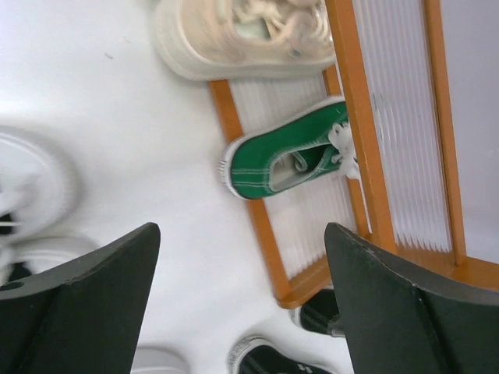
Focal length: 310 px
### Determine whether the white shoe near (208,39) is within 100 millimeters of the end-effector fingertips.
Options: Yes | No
No

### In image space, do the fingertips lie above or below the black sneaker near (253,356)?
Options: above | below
above

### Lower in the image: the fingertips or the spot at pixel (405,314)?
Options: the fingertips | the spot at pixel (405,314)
the spot at pixel (405,314)

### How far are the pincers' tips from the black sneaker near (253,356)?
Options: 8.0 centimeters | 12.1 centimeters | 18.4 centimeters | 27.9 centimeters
27.9 centimeters

